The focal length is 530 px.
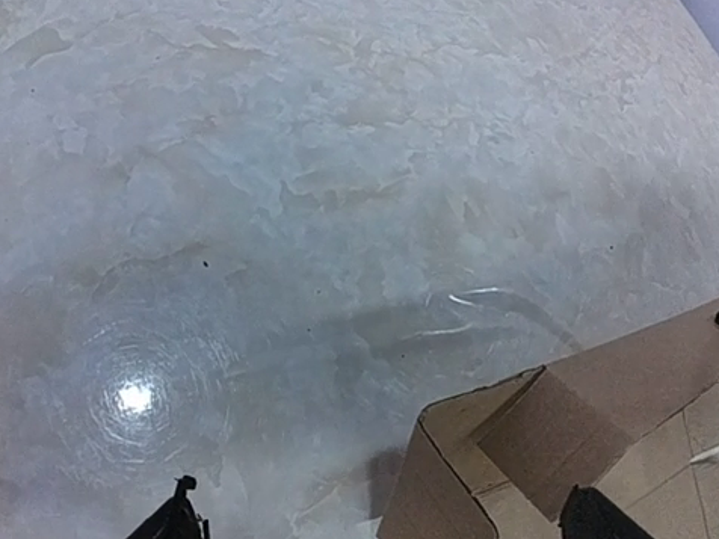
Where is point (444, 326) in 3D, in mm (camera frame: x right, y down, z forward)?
(45, 30, 278)

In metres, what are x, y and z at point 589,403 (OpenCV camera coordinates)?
(0.078, 0.046, 0.166)

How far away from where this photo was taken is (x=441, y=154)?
32.3cm

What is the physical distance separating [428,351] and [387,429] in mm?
47

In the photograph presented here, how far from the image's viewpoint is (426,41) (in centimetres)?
36.1

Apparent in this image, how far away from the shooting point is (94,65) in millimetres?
268

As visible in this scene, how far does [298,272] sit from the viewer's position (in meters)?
0.26

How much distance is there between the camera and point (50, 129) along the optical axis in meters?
0.25

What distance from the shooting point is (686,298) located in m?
0.36

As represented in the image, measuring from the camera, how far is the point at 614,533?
0.07m

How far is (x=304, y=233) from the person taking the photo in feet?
0.89

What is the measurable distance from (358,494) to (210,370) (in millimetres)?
88

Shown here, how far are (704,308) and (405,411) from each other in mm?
160

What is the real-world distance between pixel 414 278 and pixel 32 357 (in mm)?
195

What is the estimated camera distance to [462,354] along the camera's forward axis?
27.6cm

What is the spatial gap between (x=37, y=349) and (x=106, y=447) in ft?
0.18

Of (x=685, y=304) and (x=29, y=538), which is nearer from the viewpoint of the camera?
(x=29, y=538)

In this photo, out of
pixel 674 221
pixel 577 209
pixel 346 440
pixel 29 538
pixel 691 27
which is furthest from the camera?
pixel 691 27

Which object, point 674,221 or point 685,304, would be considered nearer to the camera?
point 685,304

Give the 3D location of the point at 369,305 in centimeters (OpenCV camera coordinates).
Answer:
(0.5, 1.8, 26.9)

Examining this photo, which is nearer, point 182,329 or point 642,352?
point 642,352

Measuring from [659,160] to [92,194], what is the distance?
433 millimetres

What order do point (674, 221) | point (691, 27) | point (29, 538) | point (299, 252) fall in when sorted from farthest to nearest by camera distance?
1. point (691, 27)
2. point (674, 221)
3. point (299, 252)
4. point (29, 538)
